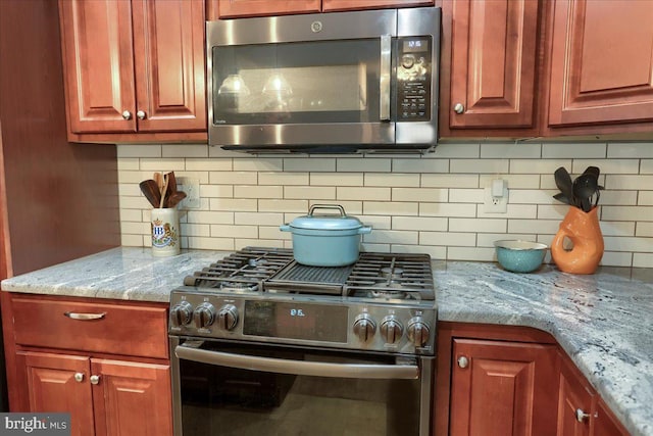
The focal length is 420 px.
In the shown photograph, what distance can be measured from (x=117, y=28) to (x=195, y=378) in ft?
4.28

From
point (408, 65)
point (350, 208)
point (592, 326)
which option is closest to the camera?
point (592, 326)

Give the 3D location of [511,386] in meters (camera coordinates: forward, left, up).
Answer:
(1.17, -0.51, -0.47)

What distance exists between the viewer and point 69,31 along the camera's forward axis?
164cm

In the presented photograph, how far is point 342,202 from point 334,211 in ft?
0.19

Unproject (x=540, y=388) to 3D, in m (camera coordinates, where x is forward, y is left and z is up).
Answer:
(1.15, -0.58, -0.46)

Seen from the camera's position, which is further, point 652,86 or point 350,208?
point 350,208

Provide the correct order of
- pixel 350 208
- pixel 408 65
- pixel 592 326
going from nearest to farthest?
pixel 592 326, pixel 408 65, pixel 350 208

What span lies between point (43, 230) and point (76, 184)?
0.25 meters

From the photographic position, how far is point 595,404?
89cm

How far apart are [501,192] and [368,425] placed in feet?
3.38

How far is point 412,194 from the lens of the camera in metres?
1.77

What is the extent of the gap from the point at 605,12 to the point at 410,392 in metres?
1.23

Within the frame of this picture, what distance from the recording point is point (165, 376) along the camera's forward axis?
53.5 inches

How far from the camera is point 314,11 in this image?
1.45 meters

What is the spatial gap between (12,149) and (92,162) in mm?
395

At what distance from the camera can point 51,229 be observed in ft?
5.41

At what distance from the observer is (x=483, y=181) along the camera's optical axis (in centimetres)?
171

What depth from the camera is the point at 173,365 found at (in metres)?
1.33

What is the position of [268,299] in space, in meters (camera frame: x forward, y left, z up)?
(1.23, 0.17, -0.24)

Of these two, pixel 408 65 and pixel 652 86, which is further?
pixel 408 65

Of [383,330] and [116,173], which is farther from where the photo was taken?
[116,173]

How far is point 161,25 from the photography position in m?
1.56
